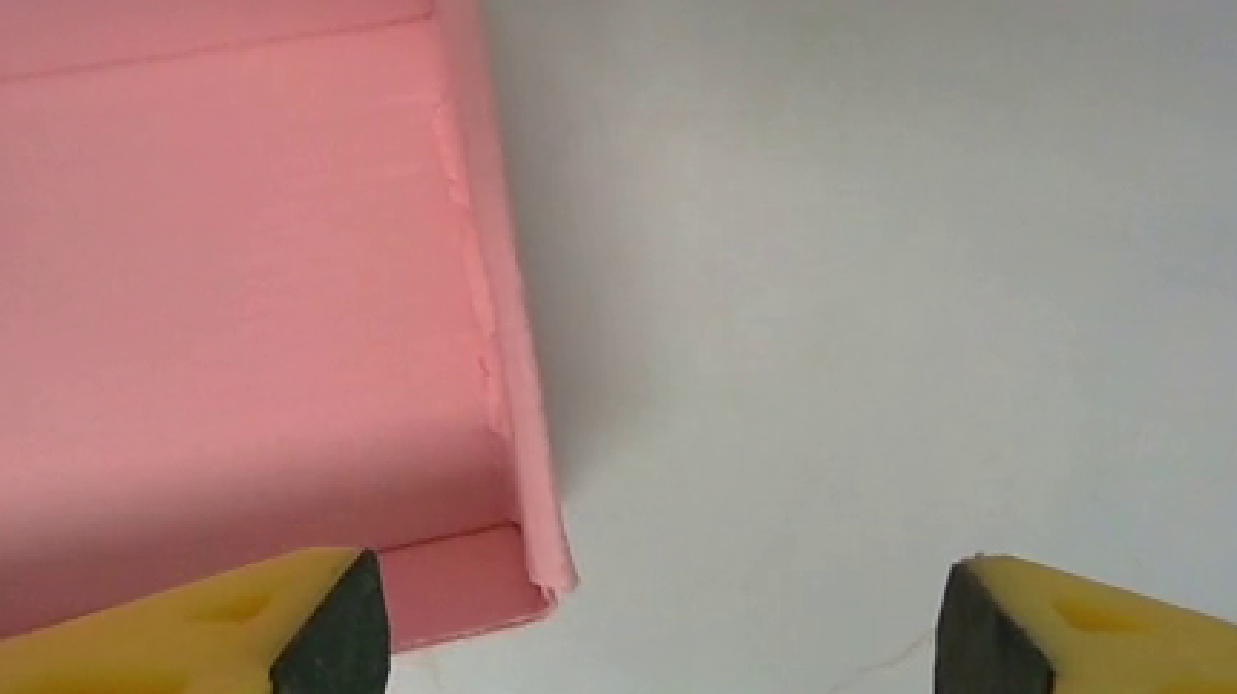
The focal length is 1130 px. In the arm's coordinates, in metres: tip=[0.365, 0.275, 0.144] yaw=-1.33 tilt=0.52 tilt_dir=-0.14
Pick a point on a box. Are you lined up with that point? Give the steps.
Box: pixel (50, 318)
Where the gripper would land: (544, 418)
Error right in the picture: about -0.086 m
Error up in the picture: about 0.013 m
Picture right, in the arm's axes = (cos(yaw), sin(yaw)) = (cos(-1.33), sin(-1.33)) = (0.238, -0.971)
Picture up, in the arm's axes = (-sin(yaw), cos(yaw)) = (0.971, 0.238)
Move = error right * picture right + error up * picture up = -0.086 * (0.238, -0.971) + 0.013 * (0.971, 0.238) = (-0.008, 0.087) m
Goal = tip + move = (0.365, 0.275) + (-0.008, 0.087) = (0.357, 0.362) m
Length of the move = sqrt((-0.008)^2 + 0.087^2) = 0.087 m
Lined up (within 0.02 m)? 0.087 >= 0.02, so no
